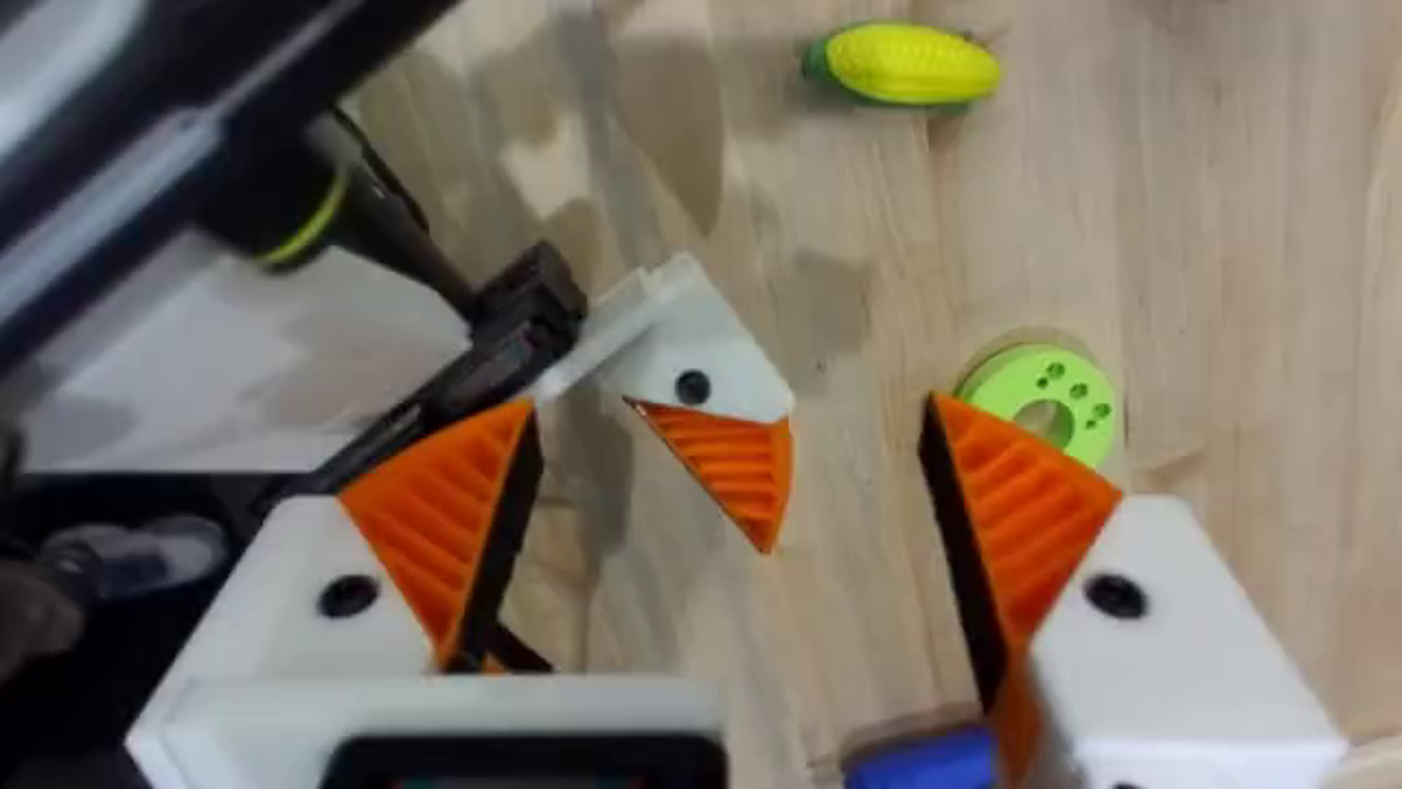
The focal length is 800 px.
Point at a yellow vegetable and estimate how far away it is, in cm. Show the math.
Position in the image: (910, 62)
Opposite edges: (803, 58), (999, 70)
Apparent span = √((999 − 803)² + (70 − 58)²) = 196 px
Real span ≈ 9.0 cm
Distance from the camera = focal length × real span / apparent span = 800 × 9.0 / 196 = 36.7 cm
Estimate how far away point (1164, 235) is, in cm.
41.9
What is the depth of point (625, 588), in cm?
46.2
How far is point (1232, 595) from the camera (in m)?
0.107
